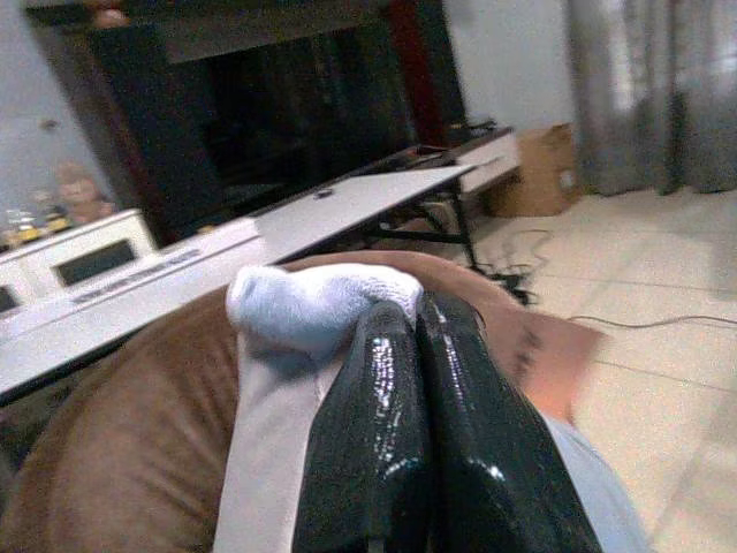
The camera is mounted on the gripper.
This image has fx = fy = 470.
Q1. Between the surface at (716,453) and the surface at (21,494), which is further from where the shot was taken?
A1. The surface at (716,453)

Q2. From the camera, how far is the surface at (701,472)?
A2. Approximately 103.6 centimetres

Q3. Is the separation between the surface at (291,398) and the camera under 25 centimetres?
A3. Yep

Q4. Where along the depth axis is the surface at (455,379), counting from the camera?
A4. Approximately 6.8 centimetres

Q5. Give the depth of the surface at (249,373) relative to the camera.
A5. Approximately 12.6 centimetres

Q6. How far off is the surface at (455,379) from the surface at (701,472)?
A6. Approximately 127.6 centimetres

Q7. camera to the surface at (120,361) distance pls
A7. Approximately 83.1 centimetres

